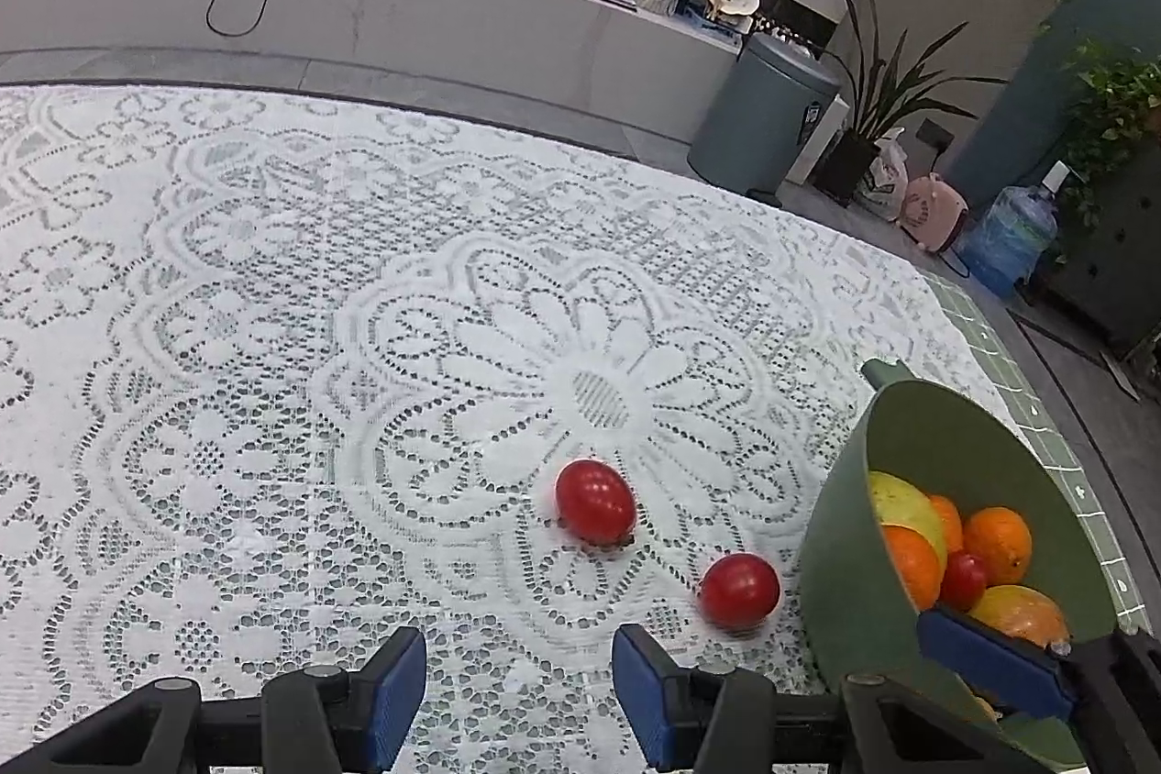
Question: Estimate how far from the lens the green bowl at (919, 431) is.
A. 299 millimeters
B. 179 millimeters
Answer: A

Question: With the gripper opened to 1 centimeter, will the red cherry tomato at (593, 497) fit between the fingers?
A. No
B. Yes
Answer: A

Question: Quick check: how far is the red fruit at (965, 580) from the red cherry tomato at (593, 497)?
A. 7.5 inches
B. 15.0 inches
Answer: A

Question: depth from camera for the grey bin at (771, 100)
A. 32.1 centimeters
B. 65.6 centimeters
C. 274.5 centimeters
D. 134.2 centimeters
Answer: D

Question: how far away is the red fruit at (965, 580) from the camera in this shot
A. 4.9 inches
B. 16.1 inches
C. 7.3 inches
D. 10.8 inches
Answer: D

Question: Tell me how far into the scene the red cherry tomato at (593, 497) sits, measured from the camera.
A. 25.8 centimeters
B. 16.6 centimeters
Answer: A

